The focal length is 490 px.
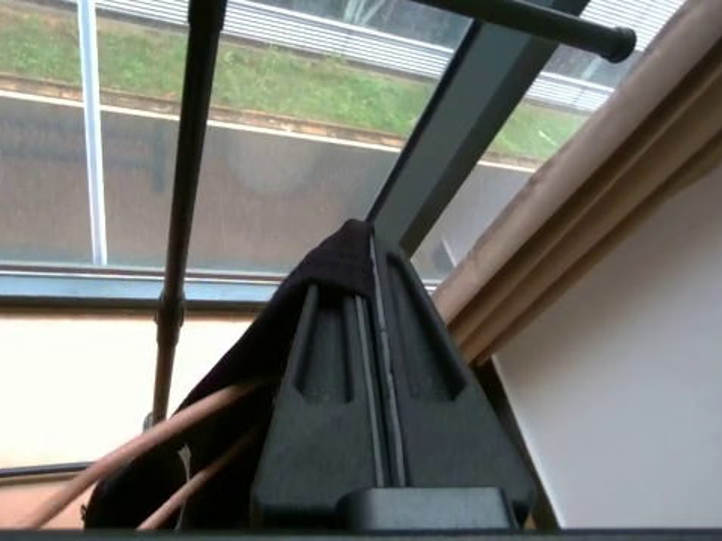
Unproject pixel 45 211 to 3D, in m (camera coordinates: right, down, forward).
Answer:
(-0.718, -0.136, 1.063)

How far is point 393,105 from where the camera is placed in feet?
3.443

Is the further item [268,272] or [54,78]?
[268,272]

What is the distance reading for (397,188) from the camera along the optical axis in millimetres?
1100

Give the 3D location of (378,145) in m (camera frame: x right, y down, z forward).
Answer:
(0.039, -0.292, 1.142)

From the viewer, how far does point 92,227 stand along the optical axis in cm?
115.1

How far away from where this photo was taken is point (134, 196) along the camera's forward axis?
3.679 ft

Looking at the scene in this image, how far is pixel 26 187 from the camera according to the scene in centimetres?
99.7

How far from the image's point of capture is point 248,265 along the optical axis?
139.8cm

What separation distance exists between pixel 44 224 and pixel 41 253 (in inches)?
4.05

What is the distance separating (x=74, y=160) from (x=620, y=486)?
1.348 m

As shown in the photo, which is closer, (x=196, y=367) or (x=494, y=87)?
(x=494, y=87)

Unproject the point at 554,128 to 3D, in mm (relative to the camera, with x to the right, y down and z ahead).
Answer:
(396, -293, 1036)

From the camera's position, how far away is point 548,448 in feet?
4.028

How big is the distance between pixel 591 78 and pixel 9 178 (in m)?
1.174

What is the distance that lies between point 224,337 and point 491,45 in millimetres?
957

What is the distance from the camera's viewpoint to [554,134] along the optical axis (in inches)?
41.20

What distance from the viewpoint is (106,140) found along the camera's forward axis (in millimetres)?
975

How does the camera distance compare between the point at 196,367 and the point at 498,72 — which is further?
the point at 196,367

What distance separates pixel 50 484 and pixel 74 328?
1.186ft

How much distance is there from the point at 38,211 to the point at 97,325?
308mm
